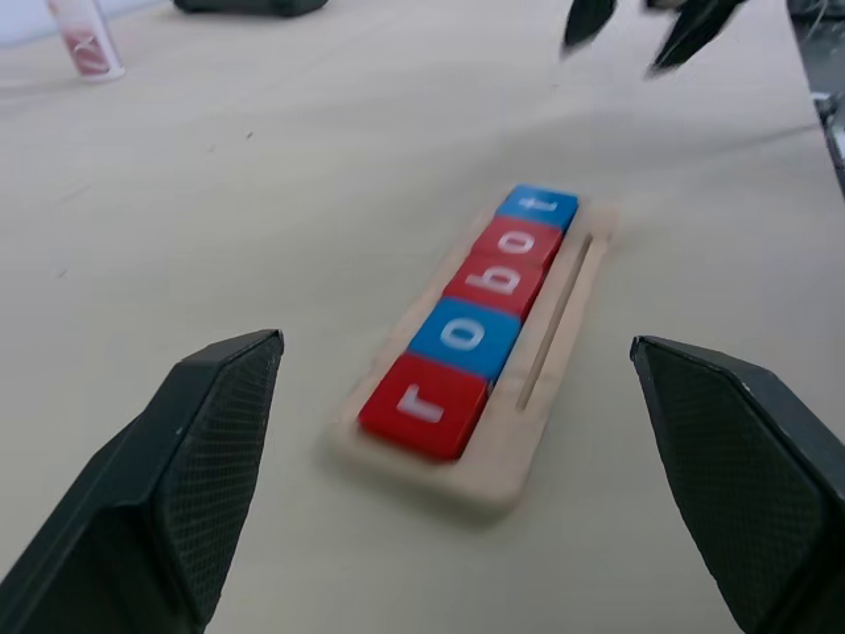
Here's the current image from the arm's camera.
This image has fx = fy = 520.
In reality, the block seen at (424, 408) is 3.0 cm wide.
